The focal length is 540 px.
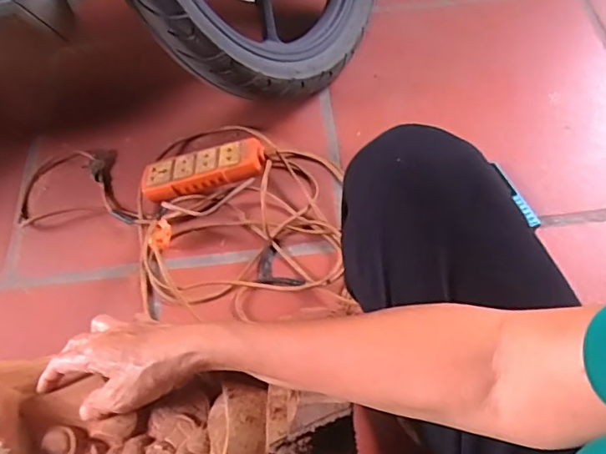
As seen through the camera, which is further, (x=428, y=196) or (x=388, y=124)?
(x=388, y=124)

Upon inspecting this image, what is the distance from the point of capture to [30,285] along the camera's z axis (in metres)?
0.809

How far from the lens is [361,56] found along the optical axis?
3.109 feet

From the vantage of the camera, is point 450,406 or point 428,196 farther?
point 428,196

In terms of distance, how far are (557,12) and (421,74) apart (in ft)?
1.022

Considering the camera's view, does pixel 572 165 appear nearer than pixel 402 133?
No

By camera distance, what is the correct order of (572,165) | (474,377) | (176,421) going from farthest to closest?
(572,165)
(176,421)
(474,377)

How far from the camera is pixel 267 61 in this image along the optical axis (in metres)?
0.808

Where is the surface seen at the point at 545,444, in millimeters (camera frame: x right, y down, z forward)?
(146, 131, 326)

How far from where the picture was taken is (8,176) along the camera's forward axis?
1.052 m

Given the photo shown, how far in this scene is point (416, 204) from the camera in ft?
1.275

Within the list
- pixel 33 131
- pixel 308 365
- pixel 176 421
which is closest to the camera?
pixel 308 365

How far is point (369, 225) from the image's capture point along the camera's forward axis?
0.396m

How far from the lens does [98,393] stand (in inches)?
16.87

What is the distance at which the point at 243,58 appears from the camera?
77.1cm

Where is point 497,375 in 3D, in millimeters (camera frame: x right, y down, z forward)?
(116, 89, 324)

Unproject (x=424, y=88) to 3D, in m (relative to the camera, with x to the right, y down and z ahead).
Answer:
(0.210, -0.240, 0.941)

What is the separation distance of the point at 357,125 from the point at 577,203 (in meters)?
0.361

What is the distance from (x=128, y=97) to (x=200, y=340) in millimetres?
833

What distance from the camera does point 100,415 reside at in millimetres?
438

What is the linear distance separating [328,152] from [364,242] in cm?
51.2

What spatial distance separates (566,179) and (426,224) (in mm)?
561

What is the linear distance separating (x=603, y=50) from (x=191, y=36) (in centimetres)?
73.4
